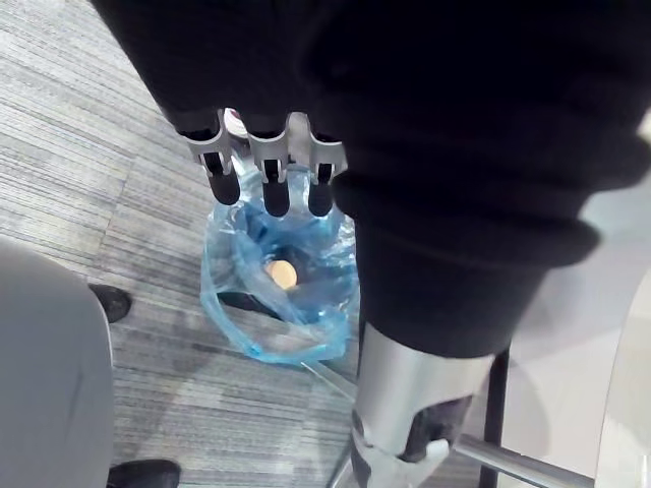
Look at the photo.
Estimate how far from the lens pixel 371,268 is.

71mm

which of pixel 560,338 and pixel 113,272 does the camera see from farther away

Pixel 560,338

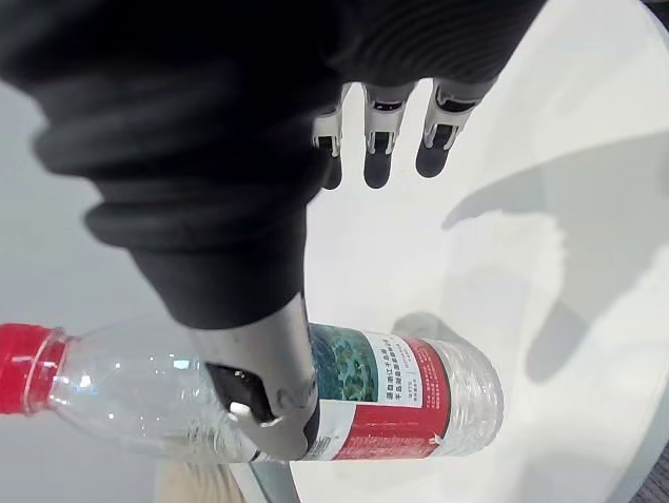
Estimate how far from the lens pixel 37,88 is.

40mm

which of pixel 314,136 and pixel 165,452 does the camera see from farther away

Pixel 314,136

